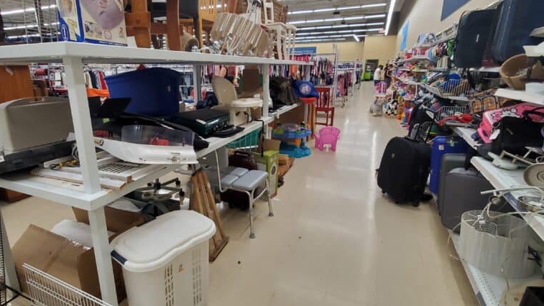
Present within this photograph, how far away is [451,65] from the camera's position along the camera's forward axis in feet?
13.1

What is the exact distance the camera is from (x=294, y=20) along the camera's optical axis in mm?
18450

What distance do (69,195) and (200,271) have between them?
0.77m

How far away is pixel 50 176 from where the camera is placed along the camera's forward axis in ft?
3.62

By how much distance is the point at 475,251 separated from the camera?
1641 mm

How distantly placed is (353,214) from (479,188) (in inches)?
39.8

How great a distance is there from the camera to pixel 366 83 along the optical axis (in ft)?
73.0

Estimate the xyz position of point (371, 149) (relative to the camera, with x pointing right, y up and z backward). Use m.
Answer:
(1.64, 0.07, -5.03)

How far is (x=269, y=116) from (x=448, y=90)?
7.82 ft

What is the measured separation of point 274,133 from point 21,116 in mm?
3388

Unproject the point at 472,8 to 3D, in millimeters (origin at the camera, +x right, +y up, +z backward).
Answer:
(2916, 2153, -4469)

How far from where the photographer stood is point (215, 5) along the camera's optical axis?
263cm

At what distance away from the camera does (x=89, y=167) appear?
95 cm

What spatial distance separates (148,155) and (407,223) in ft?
7.86

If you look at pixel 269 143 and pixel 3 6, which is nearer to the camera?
pixel 269 143

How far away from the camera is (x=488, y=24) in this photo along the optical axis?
246 cm

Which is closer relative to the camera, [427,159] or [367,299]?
[367,299]

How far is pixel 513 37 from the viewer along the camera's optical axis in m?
1.71

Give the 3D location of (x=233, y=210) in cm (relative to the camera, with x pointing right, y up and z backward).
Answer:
(-39, -55, -269)

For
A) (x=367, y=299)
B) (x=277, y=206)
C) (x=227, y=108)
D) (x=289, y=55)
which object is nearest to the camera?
(x=367, y=299)

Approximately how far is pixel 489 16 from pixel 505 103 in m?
0.76

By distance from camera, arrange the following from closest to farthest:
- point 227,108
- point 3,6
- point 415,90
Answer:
point 227,108, point 415,90, point 3,6
